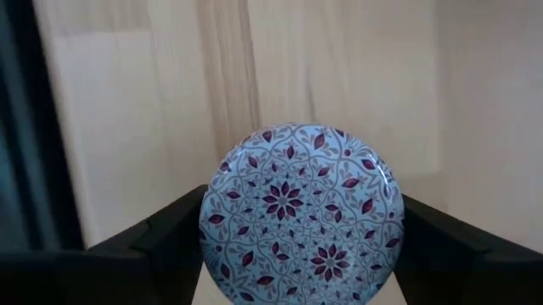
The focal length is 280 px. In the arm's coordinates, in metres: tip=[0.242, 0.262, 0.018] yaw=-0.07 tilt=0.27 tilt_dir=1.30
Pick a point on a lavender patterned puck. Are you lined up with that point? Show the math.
Lavender patterned puck: at (302, 211)
Spot straight below the gripper: (297, 197)
Gap right in the image ≈ -0.003 m
Gap up in the image ≈ 0.004 m
Image right, in the arm's axes = (cos(yaw), sin(yaw)) = (cos(-0.07), sin(-0.07)) = (0.998, -0.070)
Image up, in the arm's axes = (-sin(yaw), cos(yaw)) = (0.070, 0.998)
Move = gap right · image right + gap up · image up = -0.003 · (0.998, -0.070) + 0.004 · (0.070, 0.998) = (-0.003, 0.004) m
Target = tip + move = (0.242, 0.262) + (-0.003, 0.004) = (0.239, 0.266) m
Distance to move = √((-0.003)² + 0.004²) = 0.005 m
Lined up (within 0.02 m)? 0.005 < 0.02, so yes
